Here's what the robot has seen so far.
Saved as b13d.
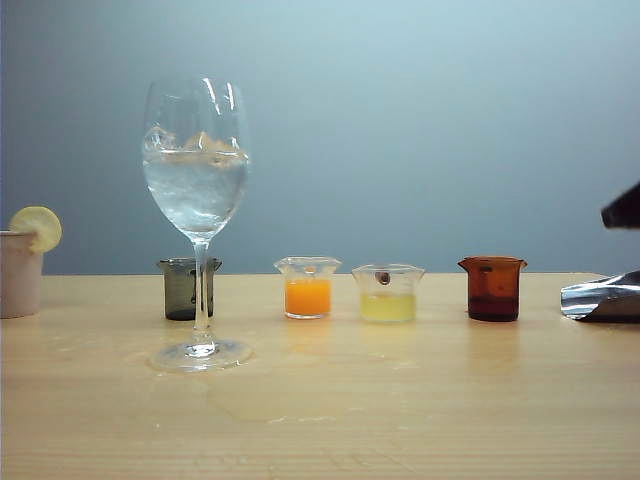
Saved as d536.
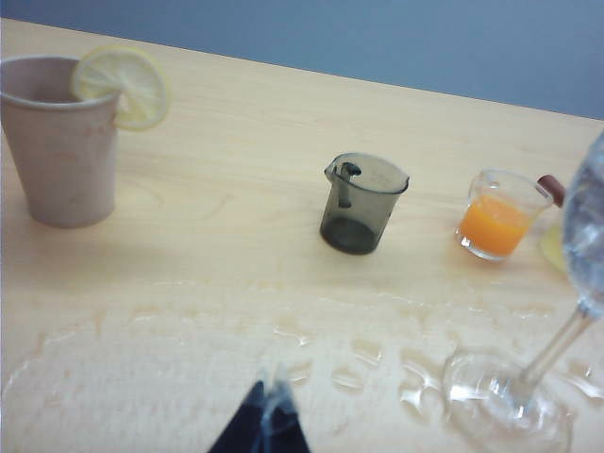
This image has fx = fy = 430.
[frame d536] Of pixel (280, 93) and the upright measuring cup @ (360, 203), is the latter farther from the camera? nope
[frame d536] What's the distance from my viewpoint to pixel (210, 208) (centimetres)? around 34.3 cm
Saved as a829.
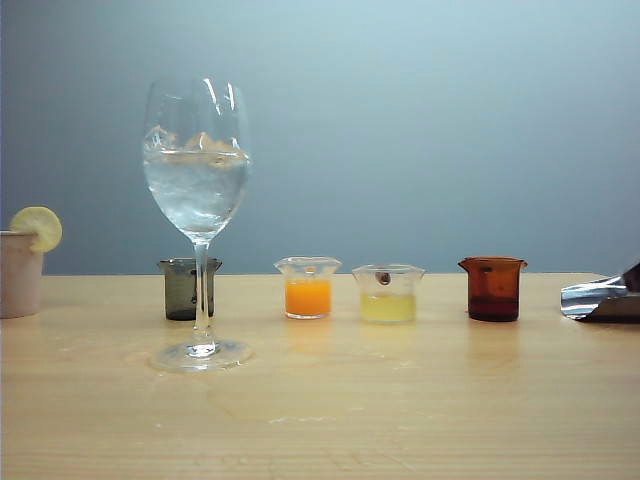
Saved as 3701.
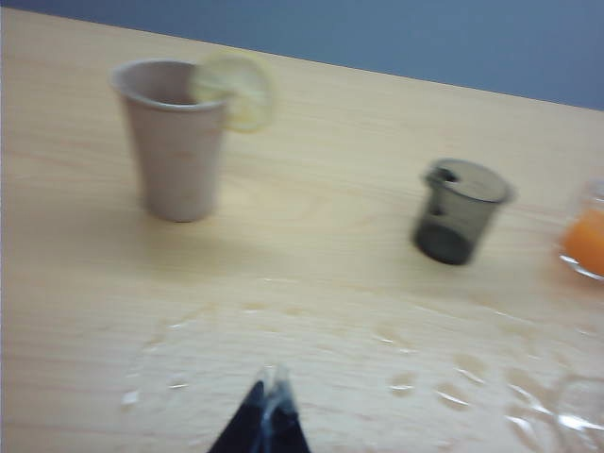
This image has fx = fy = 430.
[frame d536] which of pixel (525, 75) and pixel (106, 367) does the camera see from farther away pixel (525, 75)
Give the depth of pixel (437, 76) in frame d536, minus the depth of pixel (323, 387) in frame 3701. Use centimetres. 50.1 cm
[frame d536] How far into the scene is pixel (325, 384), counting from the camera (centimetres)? around 23.8 cm
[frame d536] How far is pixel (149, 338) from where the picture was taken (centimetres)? around 23.7 cm
